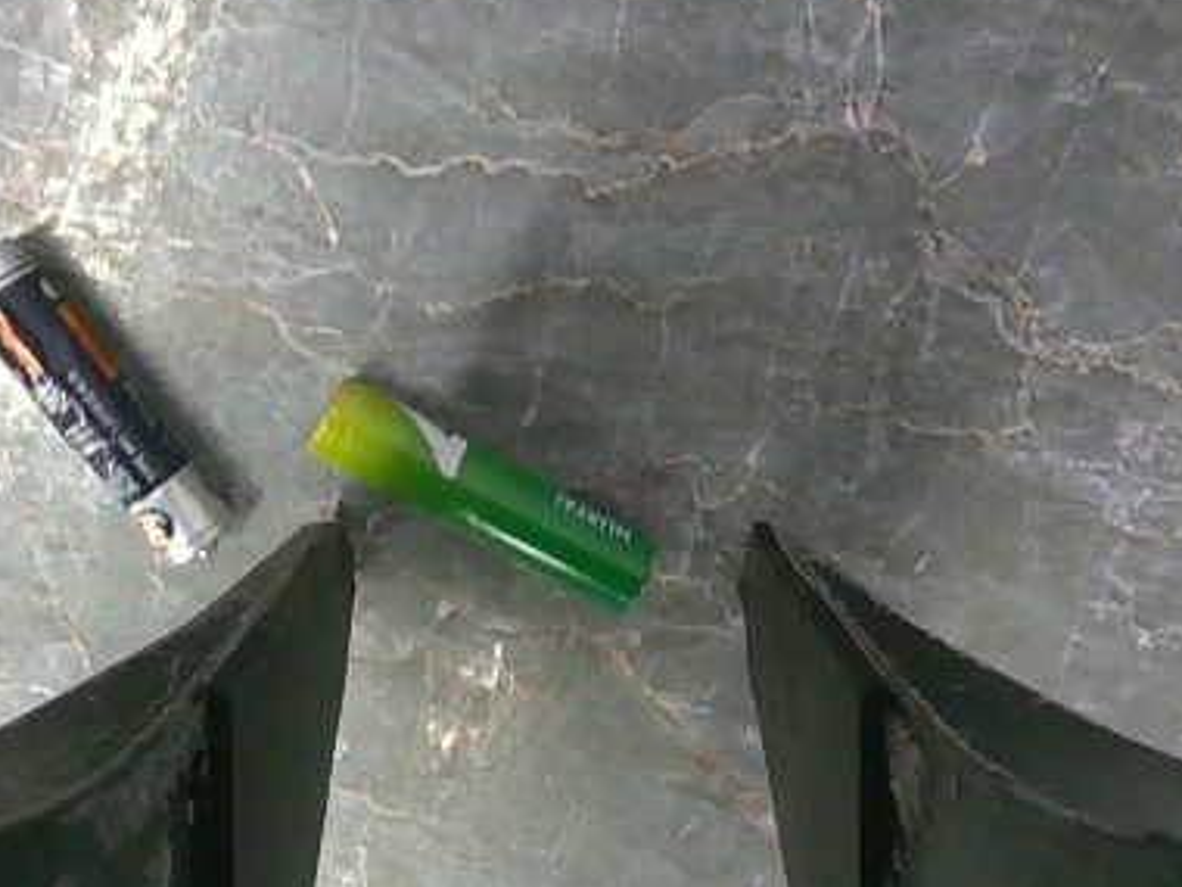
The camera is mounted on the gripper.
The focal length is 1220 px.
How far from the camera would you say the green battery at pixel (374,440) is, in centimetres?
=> ~13.9 centimetres
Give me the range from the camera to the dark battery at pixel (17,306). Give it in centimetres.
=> ~13.6 centimetres
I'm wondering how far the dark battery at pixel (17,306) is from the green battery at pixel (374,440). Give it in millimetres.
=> ~43 millimetres
